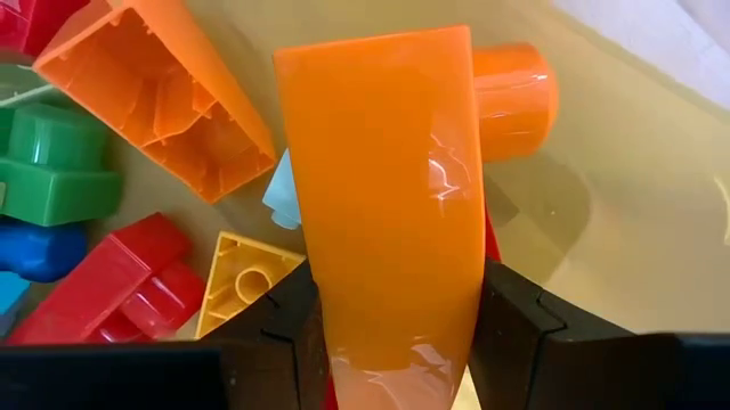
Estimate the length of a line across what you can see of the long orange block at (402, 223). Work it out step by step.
True size ≈ 3.6 cm
Edge pixels: (305, 236), (484, 213)
Size in pixels = √((484 - 305)² + (236 - 213)²) = 180 px
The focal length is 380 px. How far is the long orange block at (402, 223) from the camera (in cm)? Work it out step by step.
Distance = focal length × true size / size in pixels = 380 × 3.6 / 180 = 7.6 cm
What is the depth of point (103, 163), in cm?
15.6
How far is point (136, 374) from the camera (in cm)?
3.4
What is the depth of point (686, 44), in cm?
13.3
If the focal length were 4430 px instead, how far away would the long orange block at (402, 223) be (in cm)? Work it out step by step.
Distance = focal length × true size / size in pixels = 4430 × 3.6 / 180 = 88.6 cm
